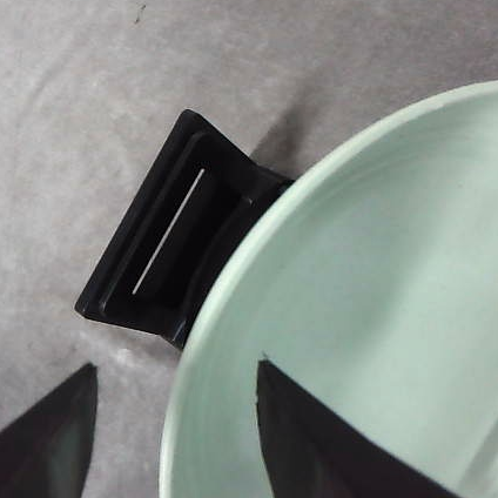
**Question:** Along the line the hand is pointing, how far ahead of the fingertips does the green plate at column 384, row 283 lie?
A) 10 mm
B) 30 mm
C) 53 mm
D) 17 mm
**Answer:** C) 53 mm

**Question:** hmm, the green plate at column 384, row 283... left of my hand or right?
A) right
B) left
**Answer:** A) right

